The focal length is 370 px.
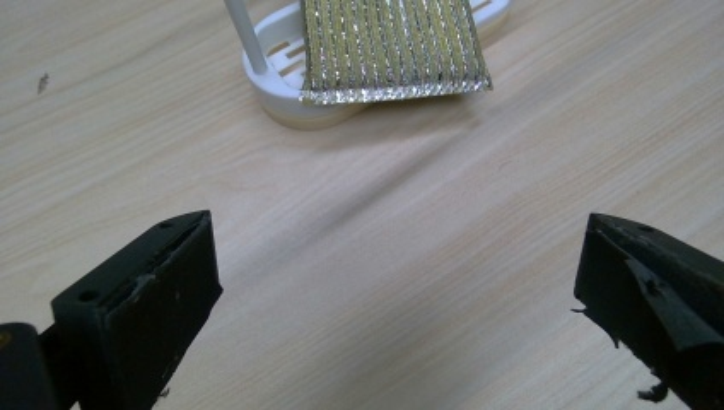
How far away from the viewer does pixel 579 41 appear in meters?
0.212

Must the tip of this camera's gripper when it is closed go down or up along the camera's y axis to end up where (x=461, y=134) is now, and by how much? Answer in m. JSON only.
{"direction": "up", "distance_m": 0.045}

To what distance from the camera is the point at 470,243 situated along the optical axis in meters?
0.171

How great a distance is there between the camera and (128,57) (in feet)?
0.766

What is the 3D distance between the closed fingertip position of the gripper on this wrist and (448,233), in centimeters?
6.8

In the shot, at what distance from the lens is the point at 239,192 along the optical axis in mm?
190

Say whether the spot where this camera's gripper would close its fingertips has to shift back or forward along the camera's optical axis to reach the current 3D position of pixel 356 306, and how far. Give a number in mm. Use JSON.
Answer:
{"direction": "forward", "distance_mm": 50}

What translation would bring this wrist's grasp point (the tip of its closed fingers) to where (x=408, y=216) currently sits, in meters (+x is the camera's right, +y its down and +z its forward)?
(0.013, -0.002, 0.065)

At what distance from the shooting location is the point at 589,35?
21.4 cm

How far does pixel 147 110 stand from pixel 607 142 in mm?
252

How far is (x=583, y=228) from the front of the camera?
0.170m

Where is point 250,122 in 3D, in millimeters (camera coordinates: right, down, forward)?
(-63, -46, 207)

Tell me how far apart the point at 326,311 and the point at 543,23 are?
0.680 ft

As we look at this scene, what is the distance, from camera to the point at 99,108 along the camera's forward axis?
21.9 cm

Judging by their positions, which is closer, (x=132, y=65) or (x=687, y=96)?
(x=687, y=96)

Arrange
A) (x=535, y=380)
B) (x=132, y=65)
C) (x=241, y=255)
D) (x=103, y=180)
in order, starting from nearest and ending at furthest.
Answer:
(x=535, y=380), (x=241, y=255), (x=103, y=180), (x=132, y=65)

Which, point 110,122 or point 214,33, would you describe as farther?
point 214,33

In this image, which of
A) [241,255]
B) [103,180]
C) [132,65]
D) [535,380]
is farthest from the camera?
[132,65]

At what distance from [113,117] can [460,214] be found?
0.669 ft

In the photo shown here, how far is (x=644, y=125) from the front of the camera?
18.8 centimetres

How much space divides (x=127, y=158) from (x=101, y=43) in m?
0.097

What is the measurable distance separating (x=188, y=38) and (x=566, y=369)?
0.274 meters

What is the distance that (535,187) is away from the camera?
0.180 meters

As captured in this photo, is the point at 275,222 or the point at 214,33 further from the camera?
the point at 214,33

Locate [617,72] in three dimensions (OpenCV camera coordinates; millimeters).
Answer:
(140, -73, 202)

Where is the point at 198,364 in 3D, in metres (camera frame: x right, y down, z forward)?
(-0.070, 0.069, 0.158)

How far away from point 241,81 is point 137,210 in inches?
3.66
